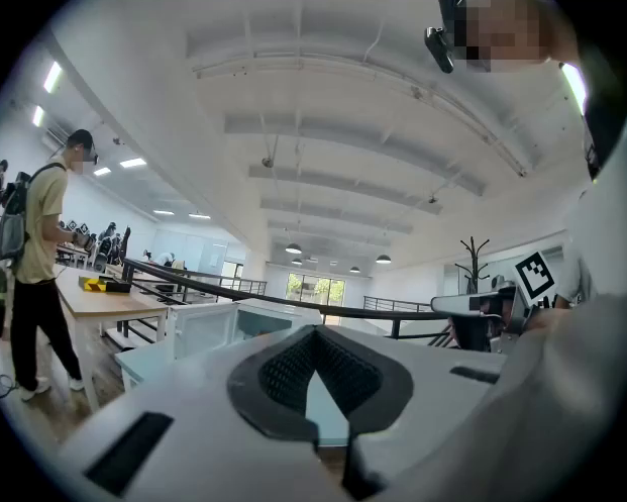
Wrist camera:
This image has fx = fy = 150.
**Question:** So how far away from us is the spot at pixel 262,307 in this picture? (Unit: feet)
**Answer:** Approximately 2.3 feet.

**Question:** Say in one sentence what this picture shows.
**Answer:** A wide-angle view past a dark gripper shows a bright, white-walled room with tables, railings and several people.

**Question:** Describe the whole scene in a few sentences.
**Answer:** A dark two-jawed gripper is in the foreground of a large room with a white beamed ceiling and hanging lamps. On the left, a person in a cap, pale T-shirt and dark trousers stands by a wooden-topped table with a backpack on, and more people are further back. On the right, another person is close to the camera, near a black-and-white square marker and a dark coat stand.

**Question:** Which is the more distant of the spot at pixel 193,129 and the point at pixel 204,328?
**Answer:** The spot at pixel 193,129.

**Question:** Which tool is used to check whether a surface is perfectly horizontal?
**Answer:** A spirit level.

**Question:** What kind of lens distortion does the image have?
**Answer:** Strong fisheye curvature with dark corners.

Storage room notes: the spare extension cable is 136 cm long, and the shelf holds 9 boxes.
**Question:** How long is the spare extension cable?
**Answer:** The spare extension cable is 136 cm long.

